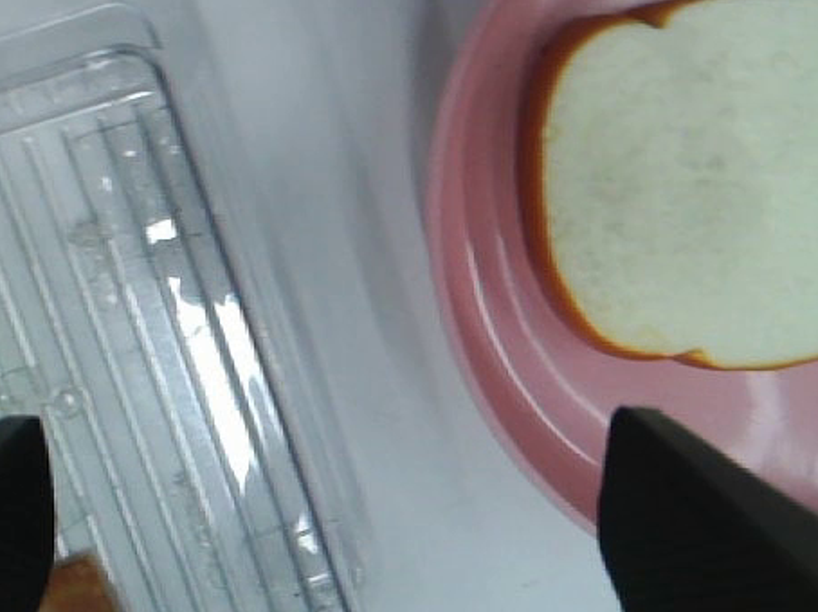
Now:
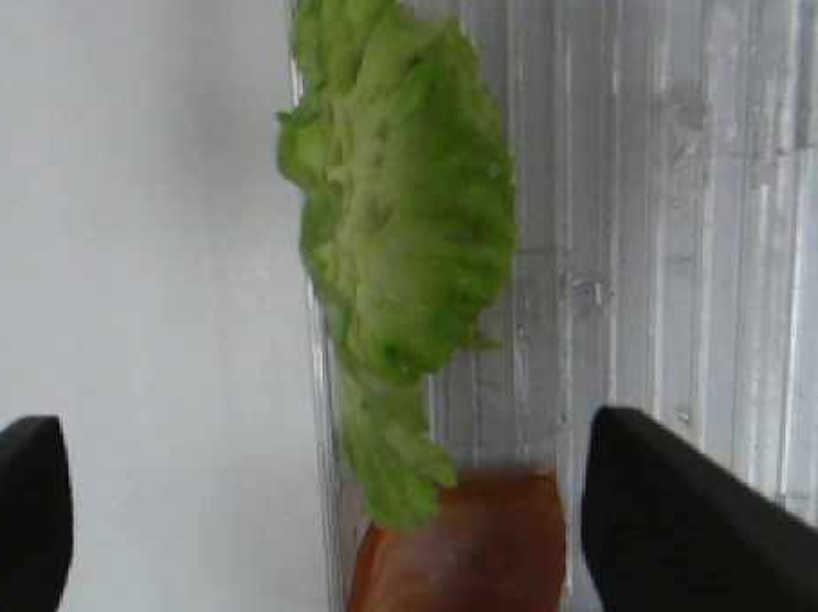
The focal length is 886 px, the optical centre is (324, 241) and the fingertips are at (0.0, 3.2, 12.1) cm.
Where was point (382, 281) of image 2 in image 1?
out of view
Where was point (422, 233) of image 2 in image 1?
out of view
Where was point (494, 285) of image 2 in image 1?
out of view
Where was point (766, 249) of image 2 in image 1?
[190, 324]
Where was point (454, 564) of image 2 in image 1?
out of view
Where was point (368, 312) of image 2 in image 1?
out of view
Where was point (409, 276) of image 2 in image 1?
out of view
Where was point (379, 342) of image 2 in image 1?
out of view
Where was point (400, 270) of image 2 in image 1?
out of view
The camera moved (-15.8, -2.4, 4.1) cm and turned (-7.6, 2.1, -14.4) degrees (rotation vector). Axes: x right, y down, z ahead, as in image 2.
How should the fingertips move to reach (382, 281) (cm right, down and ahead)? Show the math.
In image 1: out of view, so can't triangulate
Estimated depth ≈ 21.1 cm
Right of the camera = (x - centre x) * depth / focal length = (382 - 324) * 21.1 / 886 = 1.4 cm
Down from the camera = (y - centre y) * depth / focal length = (281 - 241) * 21.1 / 886 = 1.0 cm
From the fingertips = (right, down, depth) - fingertips = (1.4, 1.0, 21.1) - (0.0, 3.2, 12.1) = (1.4, -2.2, 9.0) cm
Between the fingers? no
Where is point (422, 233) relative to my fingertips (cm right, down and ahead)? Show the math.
In image 1: out of view, so can't triangulate
Estimated depth ≈ 21.1 cm
Right of the camera = (x - centre x) * depth / focal length = (422 - 324) * 21.1 / 886 = 2.3 cm
Down from the camera = (y - centre y) * depth / focal length = (233 - 241) * 21.1 / 886 = -0.2 cm
From the fingertips = (right, down, depth) - fingertips = (2.3, -0.2, 21.1) - (0.0, 3.2, 12.1) = (2.3, -3.4, 9.0) cm
Between the fingers? no
